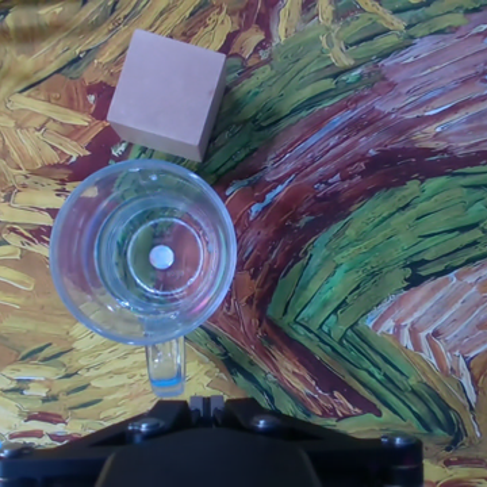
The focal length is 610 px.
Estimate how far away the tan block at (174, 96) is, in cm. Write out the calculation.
Physical size: about 6.2 cm
Opposite edges: (119, 80), (217, 110)
Apparent size = sqrt((217 - 119)^2 + (110 - 80)^2) = 102 px
Distance = focal length * physical size / apparent size = 610 * 6.2 / 102 = 37.1 cm
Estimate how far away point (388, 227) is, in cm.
42.3
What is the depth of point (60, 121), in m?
0.431
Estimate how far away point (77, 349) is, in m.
0.421
